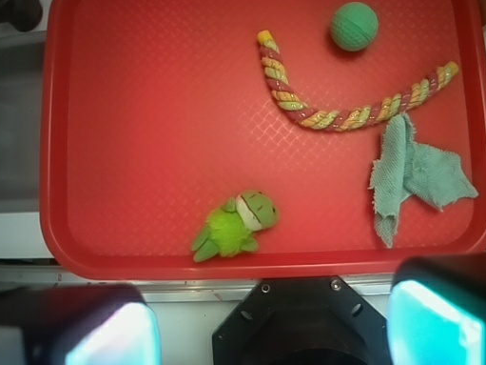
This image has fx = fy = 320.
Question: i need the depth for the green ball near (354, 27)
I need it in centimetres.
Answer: 26.1 cm

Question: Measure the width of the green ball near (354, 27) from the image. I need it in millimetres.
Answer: 41 mm

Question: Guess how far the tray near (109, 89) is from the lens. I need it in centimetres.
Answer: 28.3 cm

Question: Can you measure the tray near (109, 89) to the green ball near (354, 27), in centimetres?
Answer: 22.5 cm

